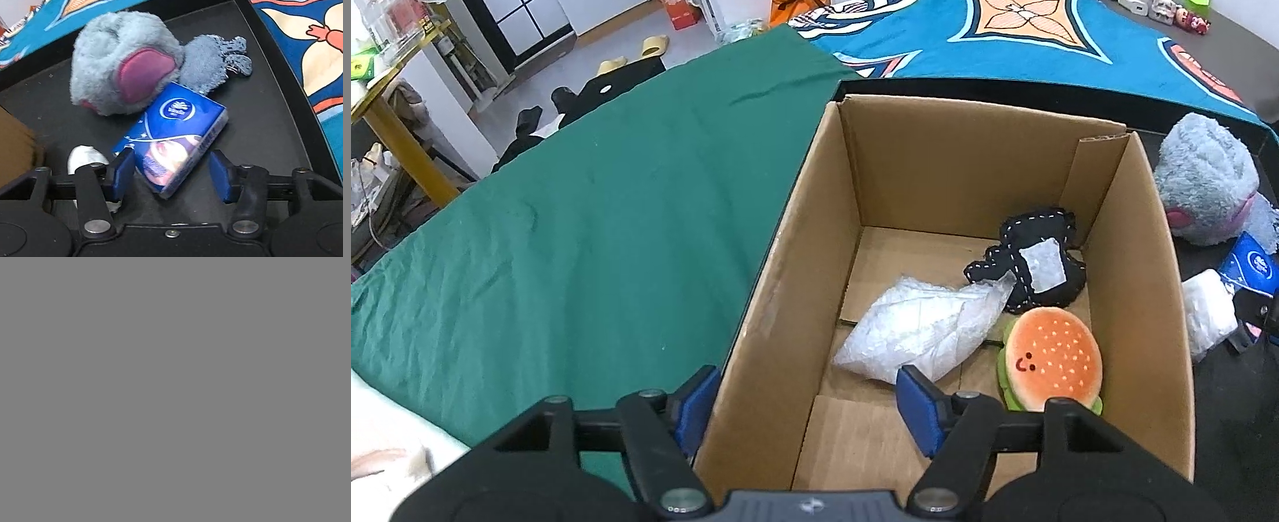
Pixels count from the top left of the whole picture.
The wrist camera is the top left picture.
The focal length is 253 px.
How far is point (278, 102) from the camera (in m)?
0.167
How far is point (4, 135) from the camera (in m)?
0.153
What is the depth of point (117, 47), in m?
0.165
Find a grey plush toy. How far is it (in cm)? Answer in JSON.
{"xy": [128, 63], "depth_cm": 16.3}
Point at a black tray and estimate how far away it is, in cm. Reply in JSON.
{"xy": [277, 120], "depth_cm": 16.0}
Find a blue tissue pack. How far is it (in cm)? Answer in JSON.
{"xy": [172, 137], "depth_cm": 15.4}
